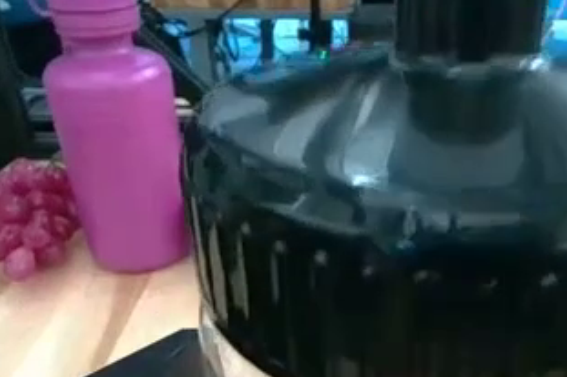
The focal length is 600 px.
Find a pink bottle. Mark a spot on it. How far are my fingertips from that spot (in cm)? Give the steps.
Where the fingertips would meet: pixel (428, 357), depth ≈ 10.9 cm
Pink bottle: pixel (108, 79), depth ≈ 33.6 cm
Forward = object depth - fingertip depth = 33.6 - 10.9 = 22.7 cm
Right of the fingertips ≈ -16.0 cm
Down from the fingertips ≈ -11.9 cm
Distance = sqrt(forward^2 + right^2 + down^2) = sqrt(22.7^2 + (-16.0)^2 + (-11.9)^2) = 30.2 cm
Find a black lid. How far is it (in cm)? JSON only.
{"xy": [476, 223], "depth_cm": 5.3}
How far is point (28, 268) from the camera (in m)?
0.377
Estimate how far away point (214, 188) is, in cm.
6.3
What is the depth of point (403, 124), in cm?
6.3
